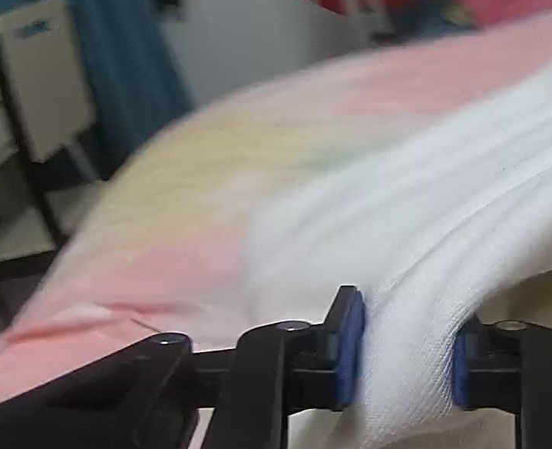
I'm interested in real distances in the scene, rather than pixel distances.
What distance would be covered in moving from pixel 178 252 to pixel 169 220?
2.87 inches

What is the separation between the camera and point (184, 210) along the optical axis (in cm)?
57.6

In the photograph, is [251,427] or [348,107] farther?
[348,107]

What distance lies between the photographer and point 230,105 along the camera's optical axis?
2.475 ft

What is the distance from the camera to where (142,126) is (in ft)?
6.439

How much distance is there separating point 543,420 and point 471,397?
30 mm

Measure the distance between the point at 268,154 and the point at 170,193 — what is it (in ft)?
0.381

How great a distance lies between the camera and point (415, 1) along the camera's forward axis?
4.683 feet

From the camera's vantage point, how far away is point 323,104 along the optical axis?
25.94 inches

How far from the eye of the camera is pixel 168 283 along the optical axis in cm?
46.7

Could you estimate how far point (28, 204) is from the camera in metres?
1.748

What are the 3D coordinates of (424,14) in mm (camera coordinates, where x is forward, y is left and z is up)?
(1455, -395, 571)

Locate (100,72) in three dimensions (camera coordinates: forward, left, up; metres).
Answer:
(1.903, 0.633, 0.507)

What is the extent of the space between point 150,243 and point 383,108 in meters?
0.285

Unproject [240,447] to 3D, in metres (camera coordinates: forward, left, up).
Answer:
(0.071, 0.006, -0.029)

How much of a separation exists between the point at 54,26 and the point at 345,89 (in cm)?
104.8

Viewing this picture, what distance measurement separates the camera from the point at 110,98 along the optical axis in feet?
6.358

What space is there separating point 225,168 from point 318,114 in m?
0.124

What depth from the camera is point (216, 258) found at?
473 mm

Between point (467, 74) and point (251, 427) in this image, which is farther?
point (467, 74)
